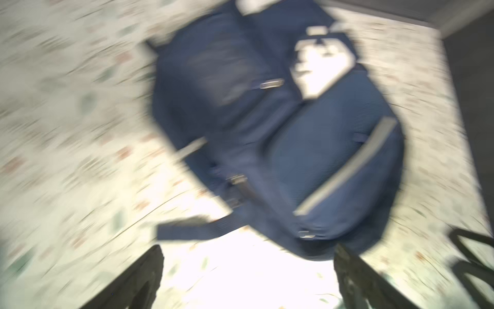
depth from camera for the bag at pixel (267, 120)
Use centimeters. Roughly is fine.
25

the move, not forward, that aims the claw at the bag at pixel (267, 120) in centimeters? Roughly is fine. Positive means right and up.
3, 2

